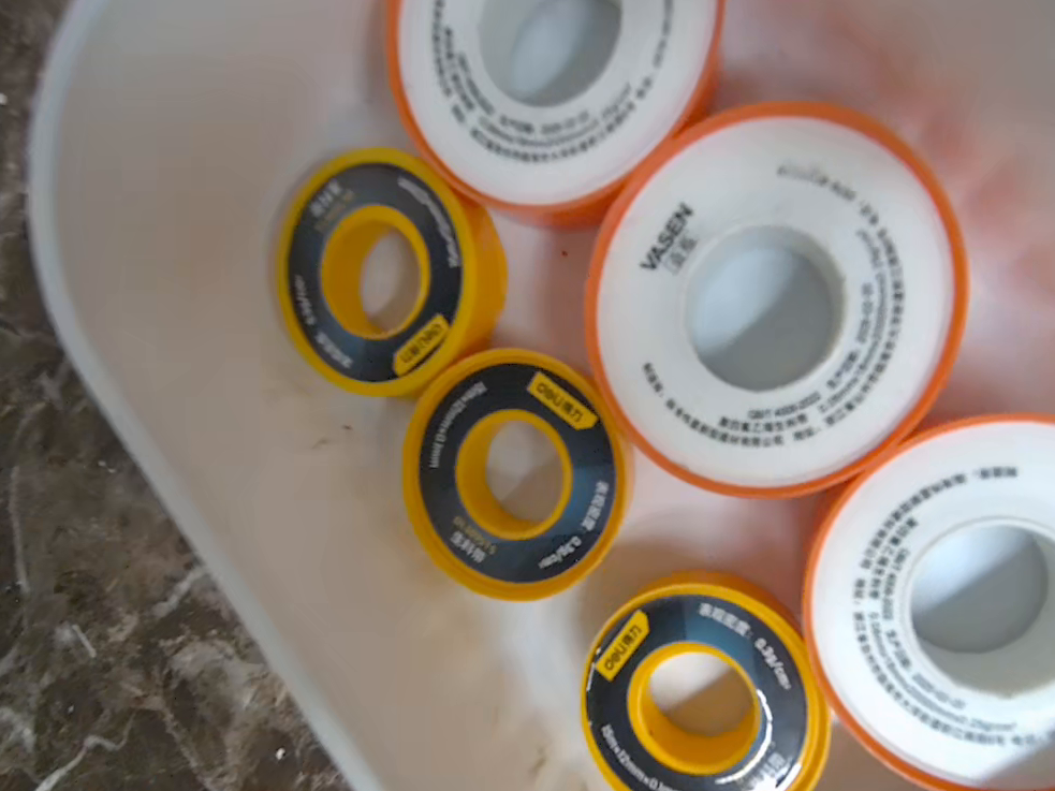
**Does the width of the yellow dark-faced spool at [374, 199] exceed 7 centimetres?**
no

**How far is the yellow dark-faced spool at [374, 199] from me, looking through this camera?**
The camera is 171 millimetres from the yellow dark-faced spool at [374, 199].

